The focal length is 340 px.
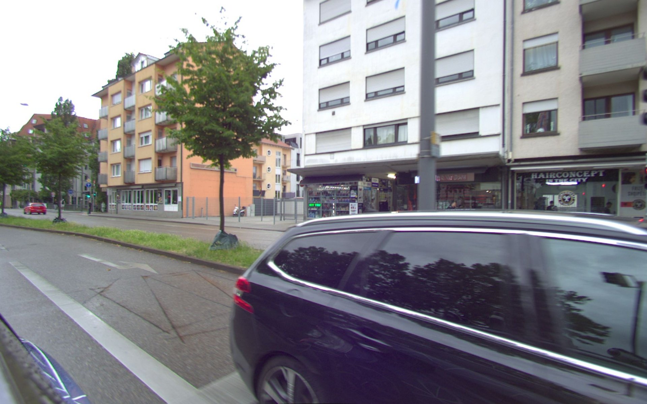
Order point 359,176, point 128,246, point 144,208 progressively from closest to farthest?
point 128,246 < point 359,176 < point 144,208

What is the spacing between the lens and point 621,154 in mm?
13796

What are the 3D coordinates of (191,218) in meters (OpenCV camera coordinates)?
(-12.50, 1.73, 33.24)

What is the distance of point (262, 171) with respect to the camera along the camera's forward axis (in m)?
55.5

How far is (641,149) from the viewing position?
13.4 metres

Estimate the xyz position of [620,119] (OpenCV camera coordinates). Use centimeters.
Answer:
(1150, -303, 1278)

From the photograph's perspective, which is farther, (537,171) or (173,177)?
(173,177)

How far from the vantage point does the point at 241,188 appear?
4027cm

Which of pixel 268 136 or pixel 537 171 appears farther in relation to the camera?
pixel 537 171

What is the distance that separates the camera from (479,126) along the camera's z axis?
665 inches

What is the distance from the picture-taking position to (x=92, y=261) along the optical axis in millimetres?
8890

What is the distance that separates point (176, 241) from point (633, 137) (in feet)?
55.5

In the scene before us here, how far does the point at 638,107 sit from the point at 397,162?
9938 mm

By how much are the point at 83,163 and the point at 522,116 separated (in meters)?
23.7

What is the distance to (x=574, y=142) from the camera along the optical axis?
571 inches

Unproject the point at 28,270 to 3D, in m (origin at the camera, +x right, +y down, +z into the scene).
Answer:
(-6.63, 1.55, 7.68)

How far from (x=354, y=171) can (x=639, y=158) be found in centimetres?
1287

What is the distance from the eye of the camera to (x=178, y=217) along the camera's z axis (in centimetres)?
3450

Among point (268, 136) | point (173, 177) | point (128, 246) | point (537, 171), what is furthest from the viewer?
point (173, 177)

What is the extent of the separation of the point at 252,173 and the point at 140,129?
13202 millimetres

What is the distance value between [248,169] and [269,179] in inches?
614

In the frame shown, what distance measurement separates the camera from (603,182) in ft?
67.3
